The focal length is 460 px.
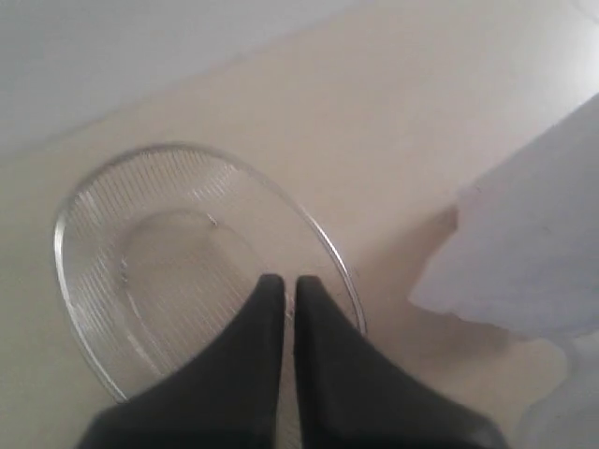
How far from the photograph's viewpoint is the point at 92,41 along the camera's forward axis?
415 mm

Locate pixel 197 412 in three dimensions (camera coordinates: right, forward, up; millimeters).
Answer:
(-12, 55, -25)

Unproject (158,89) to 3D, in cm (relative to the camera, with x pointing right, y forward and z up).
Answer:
(-15.6, 51.8, 12.8)

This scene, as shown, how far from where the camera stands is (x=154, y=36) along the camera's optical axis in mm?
457

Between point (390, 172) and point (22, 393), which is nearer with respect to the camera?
point (22, 393)

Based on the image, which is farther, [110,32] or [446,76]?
[446,76]

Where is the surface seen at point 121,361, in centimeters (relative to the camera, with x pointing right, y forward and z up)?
(-14.9, 39.1, -13.3)

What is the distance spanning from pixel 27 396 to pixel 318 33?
490mm

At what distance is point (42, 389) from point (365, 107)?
0.419m

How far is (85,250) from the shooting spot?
428 millimetres

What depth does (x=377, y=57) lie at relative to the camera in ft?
1.905

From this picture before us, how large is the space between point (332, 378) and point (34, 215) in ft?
1.444

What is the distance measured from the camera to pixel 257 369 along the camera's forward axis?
0.070 metres

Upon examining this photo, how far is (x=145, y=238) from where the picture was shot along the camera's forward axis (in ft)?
1.454

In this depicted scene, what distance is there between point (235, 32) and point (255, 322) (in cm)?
49.5

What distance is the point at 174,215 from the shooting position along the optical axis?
45.9 cm

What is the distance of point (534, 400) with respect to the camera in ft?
1.322

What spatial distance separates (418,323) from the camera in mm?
428

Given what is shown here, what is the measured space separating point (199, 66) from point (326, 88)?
0.149m
